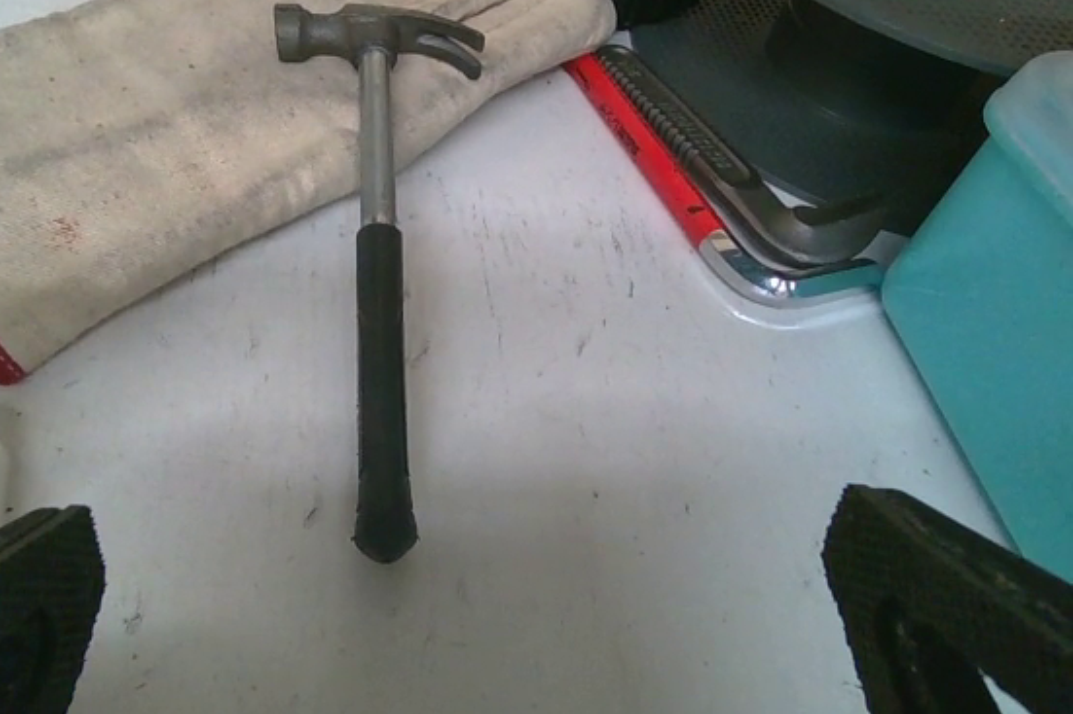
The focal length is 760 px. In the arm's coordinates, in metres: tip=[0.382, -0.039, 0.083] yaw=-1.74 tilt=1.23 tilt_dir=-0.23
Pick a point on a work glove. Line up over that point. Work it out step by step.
Work glove: pixel (67, 160)
Going straight down, the gripper lands at: (392, 687)
Error right in the image ~ -0.097 m
Error up in the image ~ 0.117 m
Image right, in the arm's axes = (cos(yaw), sin(yaw)) = (cos(-1.74), sin(-1.74)) = (-0.168, -0.986)
Image up, in the arm's axes = (-sin(yaw), cos(yaw)) = (0.986, -0.168)
Move = error right * image right + error up * image up = -0.097 * (-0.168, -0.986) + 0.117 * (0.986, -0.168) = (0.132, 0.076) m
Goal = tip + move = (0.382, -0.039) + (0.132, 0.076) = (0.514, 0.037) m
Distance to move = sqrt(0.132**2 + 0.076**2) = 0.152 m
Already lined up (within 0.02 m)? 0.152 >= 0.02, so no
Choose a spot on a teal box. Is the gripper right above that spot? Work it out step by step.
Teal box: pixel (980, 286)
Going straight down, the gripper lands at: (392, 687)
Error right in the image ~ 0.142 m
Error up in the image ~ 0.090 m
Image right, in the arm's axes = (cos(yaw), sin(yaw)) = (cos(-1.74), sin(-1.74)) = (-0.168, -0.986)
Image up, in the arm's axes = (-sin(yaw), cos(yaw)) = (0.986, -0.168)
Move = error right * image right + error up * image up = 0.142 * (-0.168, -0.986) + 0.090 * (0.986, -0.168) = (0.065, -0.155) m
Goal = tip + move = (0.382, -0.039) + (0.065, -0.155) = (0.447, -0.194) m
Distance to move = sqrt(0.065**2 + (-0.155)**2) = 0.168 m
Lined up (within 0.02 m)? 0.168 >= 0.02, so no
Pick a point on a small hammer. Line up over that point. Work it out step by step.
Small hammer: pixel (369, 35)
Going straight down, the gripper lands at: (392, 687)
Error right in the image ~ -0.022 m
Error up in the image ~ 0.169 m
Image right, in the arm's axes = (cos(yaw), sin(yaw)) = (cos(-1.74), sin(-1.74)) = (-0.168, -0.986)
Image up, in the arm's axes = (-sin(yaw), cos(yaw)) = (0.986, -0.168)
Move = error right * image right + error up * image up = -0.022 * (-0.168, -0.986) + 0.169 * (0.986, -0.168) = (0.170, -0.007) m
Goal = tip + move = (0.382, -0.039) + (0.170, -0.007) = (0.552, -0.046) m
Distance to move = sqrt(0.170**2 + (-0.007)**2) = 0.170 m
Already lined up (within 0.02 m)? 0.170 >= 0.02, so no
